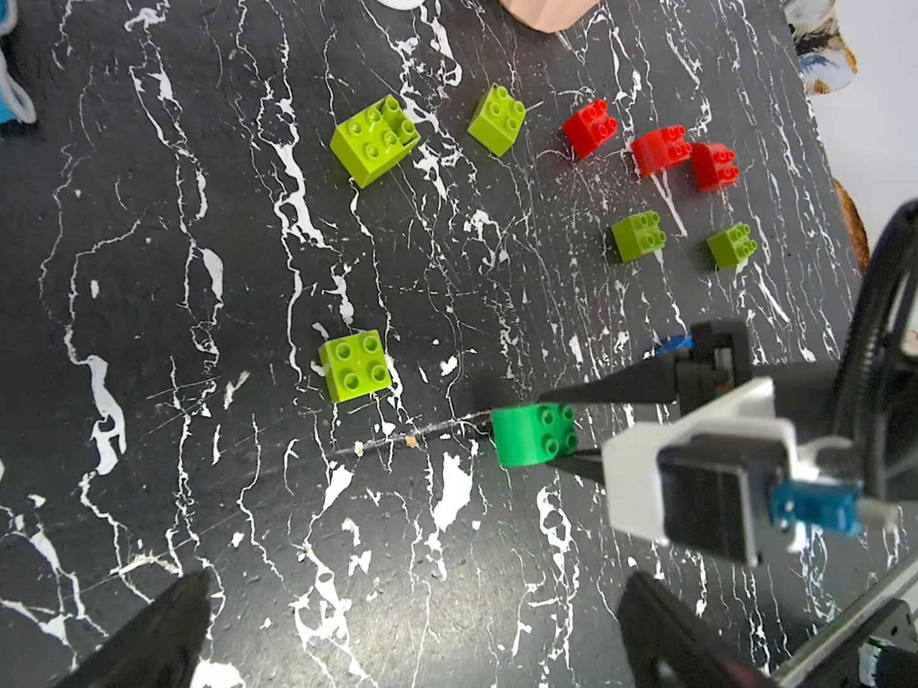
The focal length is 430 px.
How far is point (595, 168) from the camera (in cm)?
36.9
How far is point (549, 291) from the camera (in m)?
0.326
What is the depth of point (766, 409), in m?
0.165
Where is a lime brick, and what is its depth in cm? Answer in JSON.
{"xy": [355, 366], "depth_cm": 23.2}
